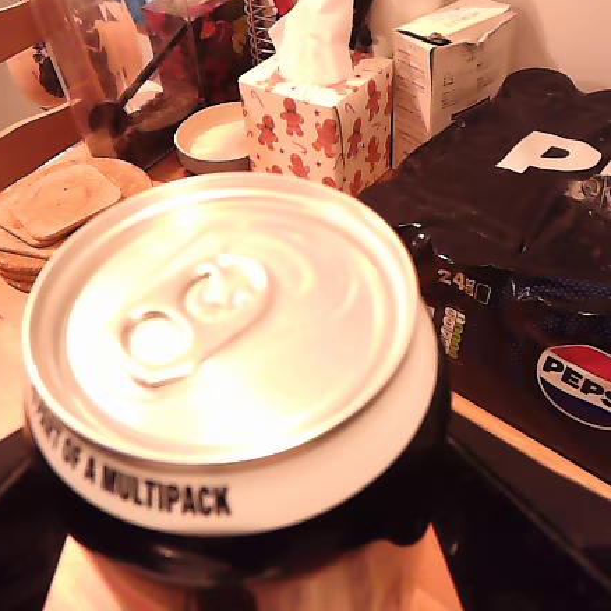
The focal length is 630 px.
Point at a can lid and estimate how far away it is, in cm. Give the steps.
Position in the image: (226, 314)
Edges: (24, 338), (418, 299)
Size in pixels = sqrt((418 - 24)^2 + (338 - 299)^2) = 396 px
Real size: about 5.0 cm
Depth = focal length * real size / size in pixels = 630 * 5.0 / 396 = 8.0 cm
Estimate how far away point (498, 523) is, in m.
0.10
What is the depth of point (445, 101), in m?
0.58
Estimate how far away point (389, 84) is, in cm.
59.2
